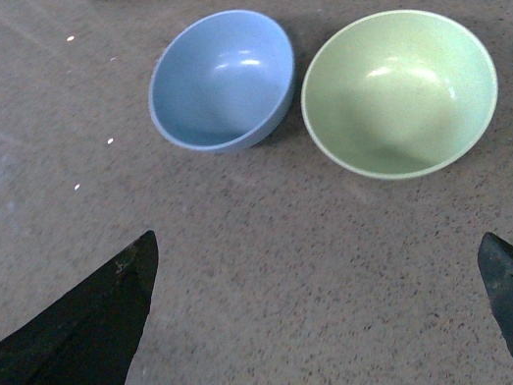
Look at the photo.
<question>I need to know whether the green bowl seen at [399, 99] is less than 0.1 metres from the hand's fingertips. (Y/N)</question>
<answer>N.</answer>
<question>Along the line the hand is pointing, how far ahead of the fingertips does the blue bowl seen at [223, 80] lie, in metres?</question>
<answer>0.288</answer>
<question>The blue bowl seen at [223, 80] right of the gripper? (Y/N)</question>
<answer>N.</answer>
